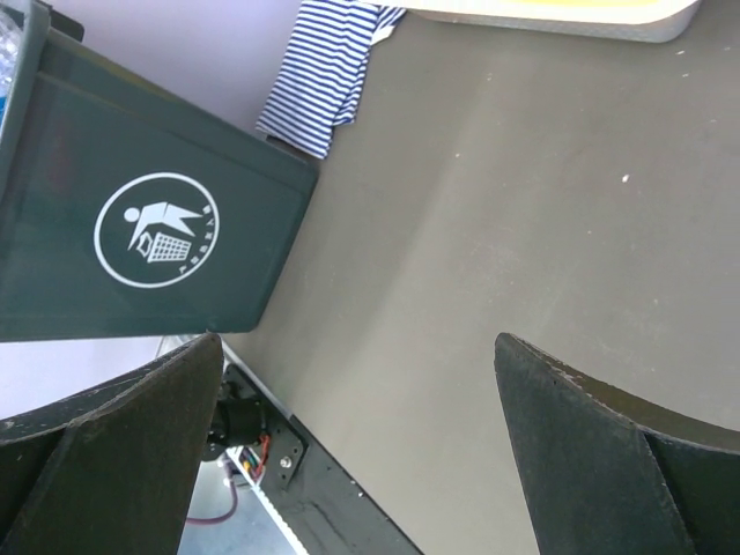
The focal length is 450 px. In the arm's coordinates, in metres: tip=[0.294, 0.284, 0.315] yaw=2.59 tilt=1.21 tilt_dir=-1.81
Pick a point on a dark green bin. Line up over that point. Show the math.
Dark green bin: at (150, 216)
Where the gripper would land: (585, 371)
Error right in the image ~ -0.353 m
Error up in the image ~ 0.155 m
Image right, in the arm's axes = (cos(yaw), sin(yaw)) = (cos(2.59), sin(2.59)) = (-0.852, 0.524)
Image up, in the arm's axes = (-sin(yaw), cos(yaw)) = (-0.524, -0.852)
Move = error right * image right + error up * image up = -0.353 * (-0.852, 0.524) + 0.155 * (-0.524, -0.852) = (0.220, -0.317) m
Goal = tip + move = (0.294, 0.284) + (0.220, -0.317) = (0.514, -0.033) m
Distance to move = sqrt(0.220**2 + (-0.317)**2) = 0.386 m
Lined up before moving (within 0.02 m)? 0.386 >= 0.02, so no
